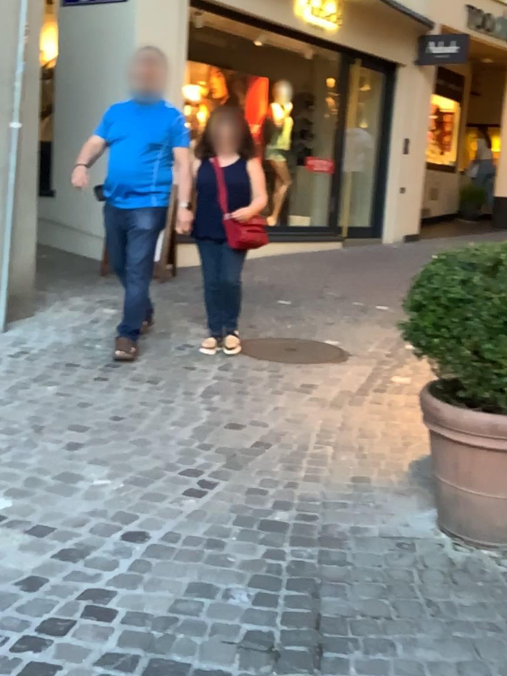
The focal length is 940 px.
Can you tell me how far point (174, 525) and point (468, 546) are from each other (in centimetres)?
98

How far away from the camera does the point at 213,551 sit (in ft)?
9.83

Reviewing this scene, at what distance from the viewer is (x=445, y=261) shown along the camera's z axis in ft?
10.3

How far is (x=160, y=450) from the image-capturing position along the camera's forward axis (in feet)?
12.9

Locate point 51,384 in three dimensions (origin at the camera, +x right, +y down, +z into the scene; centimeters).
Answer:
(-102, 23, 481)

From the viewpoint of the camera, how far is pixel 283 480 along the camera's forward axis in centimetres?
364

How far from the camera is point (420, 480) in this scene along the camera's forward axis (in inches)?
146

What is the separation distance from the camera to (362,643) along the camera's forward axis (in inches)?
97.6

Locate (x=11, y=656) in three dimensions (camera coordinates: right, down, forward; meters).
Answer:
(-0.58, 0.77, 2.33)

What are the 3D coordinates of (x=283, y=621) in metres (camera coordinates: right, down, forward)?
(0.08, 0.77, 2.58)

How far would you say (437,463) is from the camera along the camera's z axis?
3.03 metres

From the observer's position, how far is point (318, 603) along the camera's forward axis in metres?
2.68

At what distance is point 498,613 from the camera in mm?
2675
